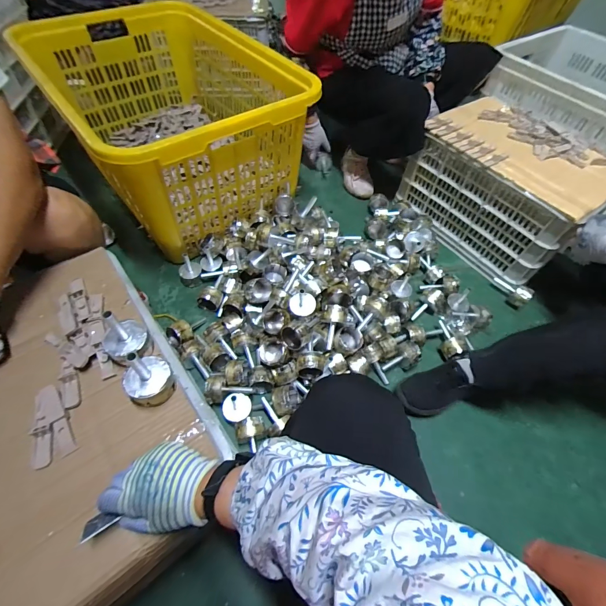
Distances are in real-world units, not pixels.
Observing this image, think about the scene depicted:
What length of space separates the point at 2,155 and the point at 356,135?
998 millimetres

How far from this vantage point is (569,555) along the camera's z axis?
58.3 cm

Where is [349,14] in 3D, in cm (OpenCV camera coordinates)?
(12.7, -78.9, 89.8)

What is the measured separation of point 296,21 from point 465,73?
25.63 inches

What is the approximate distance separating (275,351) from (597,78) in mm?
1530

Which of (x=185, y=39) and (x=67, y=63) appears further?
(x=185, y=39)

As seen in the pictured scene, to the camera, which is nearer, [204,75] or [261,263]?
[261,263]

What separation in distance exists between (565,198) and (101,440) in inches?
42.58

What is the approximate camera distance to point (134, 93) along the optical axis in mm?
1236

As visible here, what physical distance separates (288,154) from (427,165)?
432 millimetres

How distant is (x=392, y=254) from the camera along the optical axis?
101.4cm

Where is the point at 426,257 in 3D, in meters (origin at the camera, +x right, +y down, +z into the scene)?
(0.386, -0.142, 1.027)

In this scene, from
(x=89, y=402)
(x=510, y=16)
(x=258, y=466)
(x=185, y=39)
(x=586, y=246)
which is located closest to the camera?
(x=258, y=466)

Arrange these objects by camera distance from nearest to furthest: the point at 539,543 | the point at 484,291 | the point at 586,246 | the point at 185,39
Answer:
1. the point at 539,543
2. the point at 586,246
3. the point at 484,291
4. the point at 185,39

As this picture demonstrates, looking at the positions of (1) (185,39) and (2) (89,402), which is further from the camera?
(1) (185,39)

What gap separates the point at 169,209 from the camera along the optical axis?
2.717 ft

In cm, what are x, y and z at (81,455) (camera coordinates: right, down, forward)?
(-30.0, 20.6, 44.5)

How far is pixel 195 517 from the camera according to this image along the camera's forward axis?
1.242 feet

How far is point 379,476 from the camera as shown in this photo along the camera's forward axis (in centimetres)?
28.7

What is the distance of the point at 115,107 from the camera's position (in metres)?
1.219

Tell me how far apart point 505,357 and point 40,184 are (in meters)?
0.908

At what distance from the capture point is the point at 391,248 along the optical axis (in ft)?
3.321

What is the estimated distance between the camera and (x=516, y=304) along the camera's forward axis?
0.969 m
